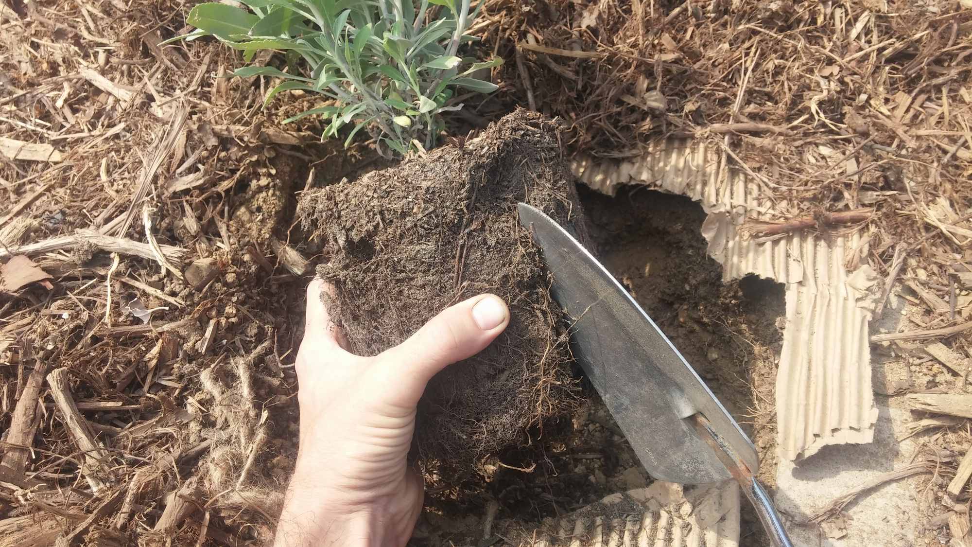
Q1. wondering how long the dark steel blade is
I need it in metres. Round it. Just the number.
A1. 0.15

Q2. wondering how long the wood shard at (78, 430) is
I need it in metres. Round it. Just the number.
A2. 0.06

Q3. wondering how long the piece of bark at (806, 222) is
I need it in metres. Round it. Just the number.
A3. 0.07

